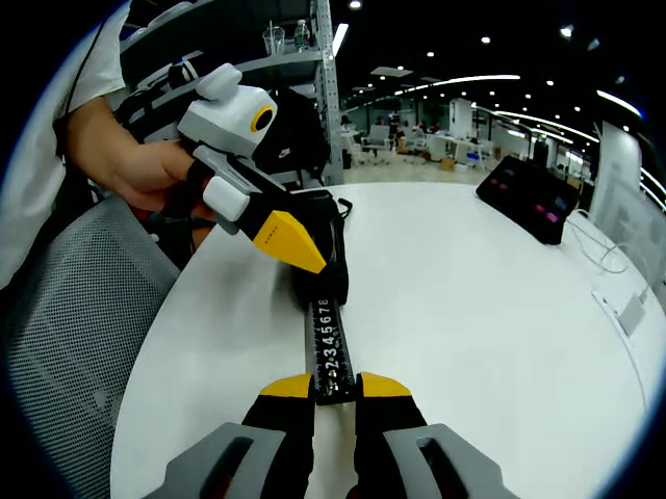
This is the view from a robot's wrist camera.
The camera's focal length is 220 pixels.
depth at pixel (300, 86): 109.4 centimeters.
Distance (pixel (207, 191), pixel (220, 411)): 15.4 centimeters.
nearer the camera, pixel (419, 229) or pixel (348, 301): Pixel (348, 301).
estimated 3D distance, pixel (418, 228) to pixel (151, 309): 38.9 centimeters.
pixel (418, 228) depth estimate: 30.4 centimeters.
nearer the camera, pixel (151, 309) or pixel (207, 191): Pixel (207, 191).
camera depth of pixel (220, 411): 11.2 centimeters.
